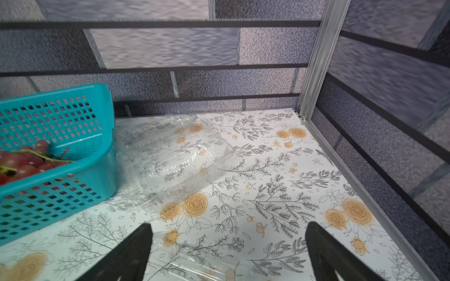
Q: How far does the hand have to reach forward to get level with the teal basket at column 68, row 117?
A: 0.270 meters.
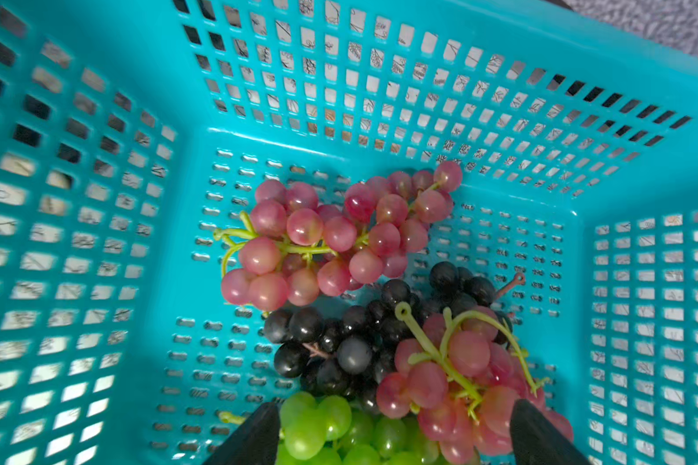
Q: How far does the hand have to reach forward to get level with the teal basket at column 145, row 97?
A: 0.108 meters.
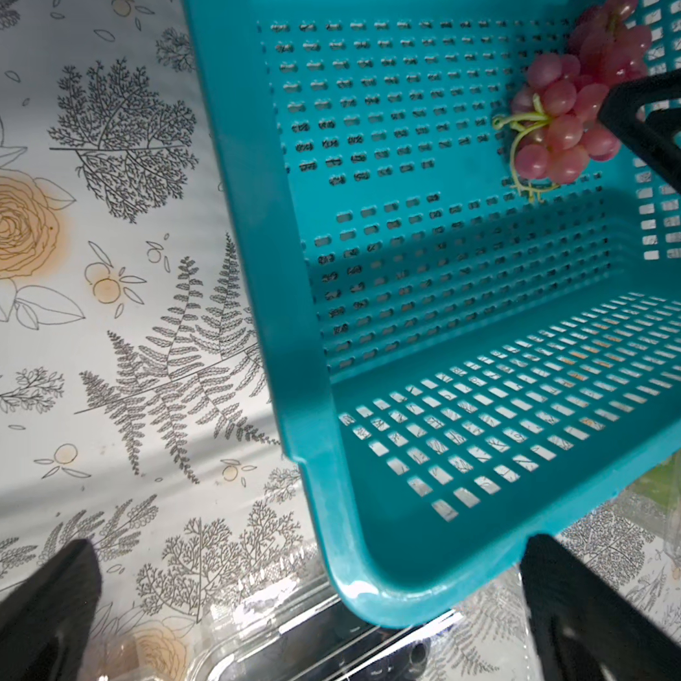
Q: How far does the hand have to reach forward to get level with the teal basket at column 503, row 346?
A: 0.153 meters.
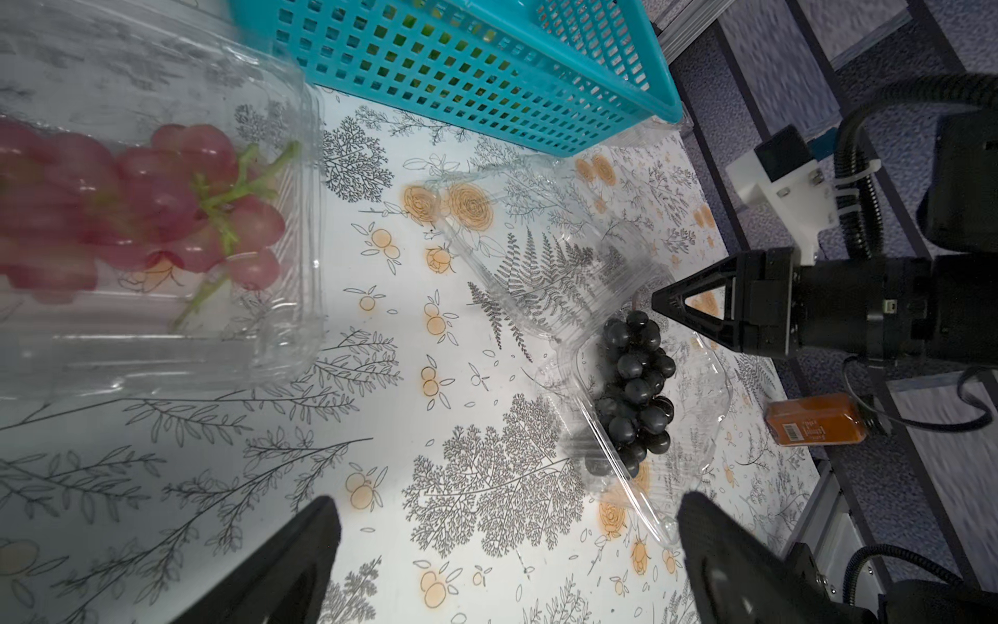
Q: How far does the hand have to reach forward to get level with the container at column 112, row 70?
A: 0.133 meters.
